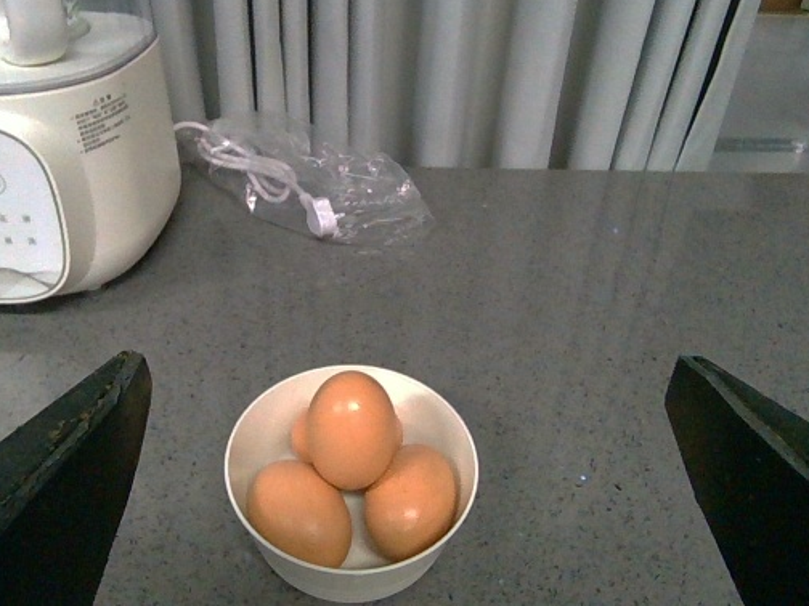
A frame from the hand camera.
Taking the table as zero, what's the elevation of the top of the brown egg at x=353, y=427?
Its top is 8.2 centimeters up.
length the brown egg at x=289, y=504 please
close to 5.3 centimeters
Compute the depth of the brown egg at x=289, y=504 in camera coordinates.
Estimated at 28.1 centimeters.
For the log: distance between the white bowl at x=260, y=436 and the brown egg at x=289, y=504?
It's about 4.8 centimeters.
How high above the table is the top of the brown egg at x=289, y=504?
It reaches 4.6 centimeters.
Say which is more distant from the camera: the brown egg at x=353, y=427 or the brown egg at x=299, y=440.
Probably the brown egg at x=299, y=440.
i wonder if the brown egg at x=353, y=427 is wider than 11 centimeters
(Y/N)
N.
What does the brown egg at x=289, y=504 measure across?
I'd say 3.4 centimeters.
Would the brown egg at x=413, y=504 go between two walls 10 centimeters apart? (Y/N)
Y.
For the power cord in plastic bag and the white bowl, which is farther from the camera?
The farther one is the power cord in plastic bag.
